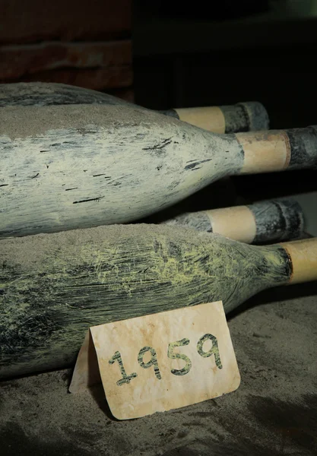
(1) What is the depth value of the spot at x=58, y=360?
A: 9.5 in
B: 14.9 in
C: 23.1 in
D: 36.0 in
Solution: C: 23.1 in
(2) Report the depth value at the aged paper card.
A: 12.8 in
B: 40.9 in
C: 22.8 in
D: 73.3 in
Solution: C: 22.8 in
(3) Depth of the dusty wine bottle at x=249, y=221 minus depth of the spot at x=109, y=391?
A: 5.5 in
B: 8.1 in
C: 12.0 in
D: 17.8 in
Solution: A: 5.5 in
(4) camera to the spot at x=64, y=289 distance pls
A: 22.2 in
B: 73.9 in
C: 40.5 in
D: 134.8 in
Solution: A: 22.2 in
